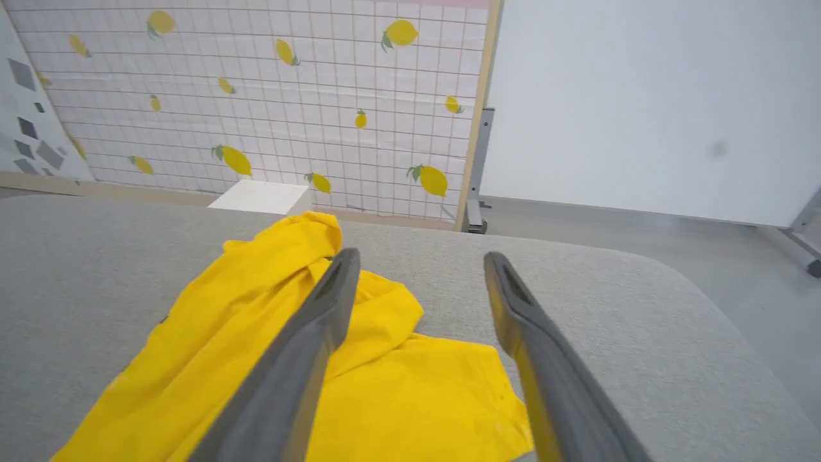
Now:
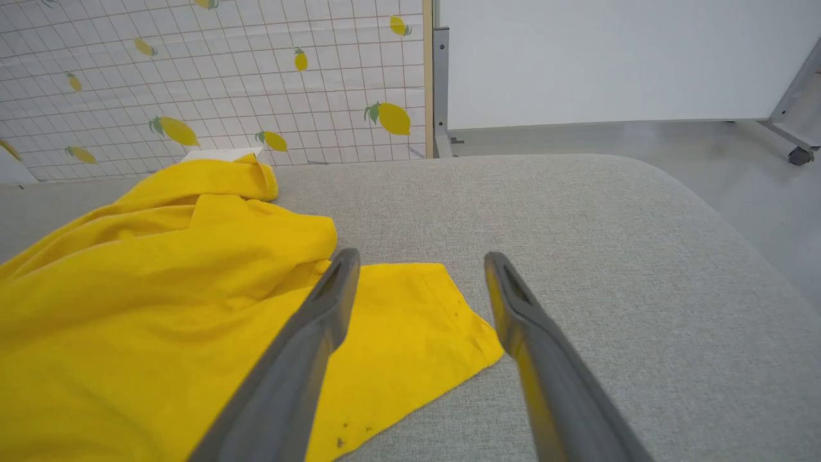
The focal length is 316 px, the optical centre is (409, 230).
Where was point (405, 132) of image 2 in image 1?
[441, 193]
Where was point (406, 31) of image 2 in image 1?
[459, 110]
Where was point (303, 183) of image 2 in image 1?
[362, 241]
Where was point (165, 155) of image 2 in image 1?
[217, 178]
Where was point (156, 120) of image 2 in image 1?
[219, 148]
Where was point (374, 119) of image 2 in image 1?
[415, 178]
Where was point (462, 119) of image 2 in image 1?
[494, 186]
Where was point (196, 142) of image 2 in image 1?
[249, 172]
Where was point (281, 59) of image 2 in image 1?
[344, 116]
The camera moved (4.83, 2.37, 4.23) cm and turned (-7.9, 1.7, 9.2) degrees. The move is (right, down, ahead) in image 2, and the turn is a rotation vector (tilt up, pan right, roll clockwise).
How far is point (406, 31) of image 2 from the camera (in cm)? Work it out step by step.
Match in image 1: (459, 110)
Lens distortion: small
Corrected for the turn = (459, 110) rotated by (7.9, -1.7, -9.2) degrees = (428, 51)
Shift in x = 428 - 406 = 22 px
Pixels from centre = 428 - 409 = 19 px
Depth = (focal length * move right - pixels from centre * move ahead) / shift = (316 * 4.83 - 19 * 4.23) / 22 = (1526.28 - 80.37) / 22 = 1445.91 / 22 = 65.7 cm
